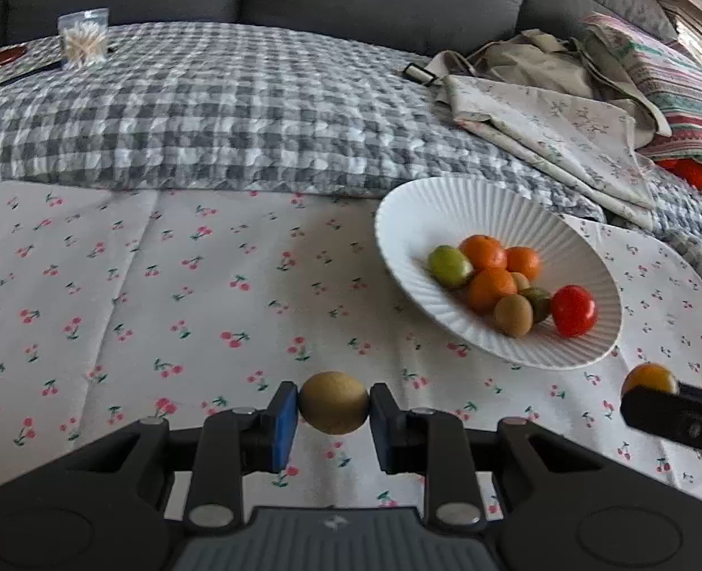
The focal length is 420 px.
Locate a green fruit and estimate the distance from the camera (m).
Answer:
(449, 266), 0.292 m

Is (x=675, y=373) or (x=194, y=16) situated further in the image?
(x=194, y=16)

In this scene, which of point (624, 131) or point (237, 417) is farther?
point (624, 131)

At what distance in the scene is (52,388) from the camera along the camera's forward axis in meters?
0.200

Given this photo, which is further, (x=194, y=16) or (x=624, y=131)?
(x=194, y=16)

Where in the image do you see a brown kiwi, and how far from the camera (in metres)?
[333,402], 0.137 metres

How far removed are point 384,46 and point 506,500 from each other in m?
0.831

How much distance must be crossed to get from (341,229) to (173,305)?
0.152 metres

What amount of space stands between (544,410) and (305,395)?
0.638 ft

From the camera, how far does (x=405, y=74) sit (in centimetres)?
57.4

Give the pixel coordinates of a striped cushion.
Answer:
[689, 105]

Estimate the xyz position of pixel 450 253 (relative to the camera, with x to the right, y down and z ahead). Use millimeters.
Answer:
(71, -23, 294)

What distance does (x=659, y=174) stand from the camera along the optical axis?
0.557 m

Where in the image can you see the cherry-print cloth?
[113, 281]

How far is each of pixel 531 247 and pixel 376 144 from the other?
0.175m

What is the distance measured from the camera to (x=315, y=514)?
60 mm

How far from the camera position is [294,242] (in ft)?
1.072

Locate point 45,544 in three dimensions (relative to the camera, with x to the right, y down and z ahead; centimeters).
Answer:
(-4.6, 3.9, 4.2)

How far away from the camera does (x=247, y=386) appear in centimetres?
23.5

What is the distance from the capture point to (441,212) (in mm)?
360

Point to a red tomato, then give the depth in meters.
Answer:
(573, 310), 0.264 meters

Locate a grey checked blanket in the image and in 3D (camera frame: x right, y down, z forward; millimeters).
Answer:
(226, 117), at (-114, -157, 357)

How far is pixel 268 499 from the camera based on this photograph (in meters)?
0.190
